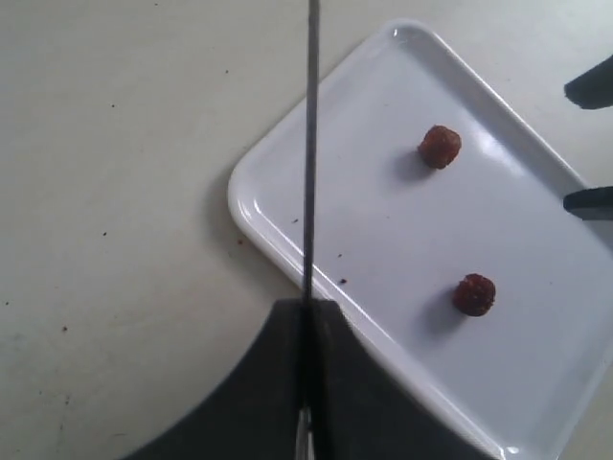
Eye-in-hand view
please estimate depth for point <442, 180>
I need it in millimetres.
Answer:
317 mm
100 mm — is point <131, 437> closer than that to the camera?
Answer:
No
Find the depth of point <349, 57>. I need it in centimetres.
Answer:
31.3 cm
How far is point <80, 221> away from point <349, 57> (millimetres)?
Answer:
193 mm
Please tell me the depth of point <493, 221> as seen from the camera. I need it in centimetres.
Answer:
32.0 cm
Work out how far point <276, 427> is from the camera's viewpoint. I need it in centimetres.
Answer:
6.5 cm
